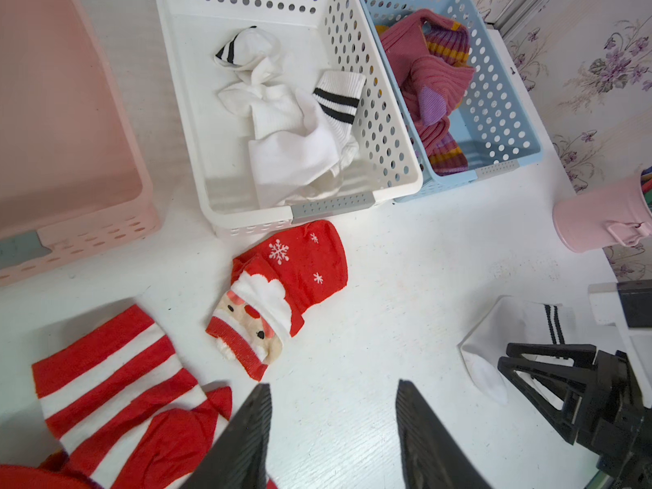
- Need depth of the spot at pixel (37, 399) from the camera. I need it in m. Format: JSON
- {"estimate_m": 0.212}
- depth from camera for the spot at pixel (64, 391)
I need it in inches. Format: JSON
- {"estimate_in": 7.9}
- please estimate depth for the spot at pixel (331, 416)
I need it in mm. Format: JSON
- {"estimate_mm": 273}
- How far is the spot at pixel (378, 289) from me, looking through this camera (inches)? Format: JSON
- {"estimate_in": 12.7}
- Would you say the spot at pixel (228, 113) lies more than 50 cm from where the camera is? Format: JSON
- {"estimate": false}
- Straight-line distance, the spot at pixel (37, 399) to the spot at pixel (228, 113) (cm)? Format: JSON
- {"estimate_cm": 28.8}
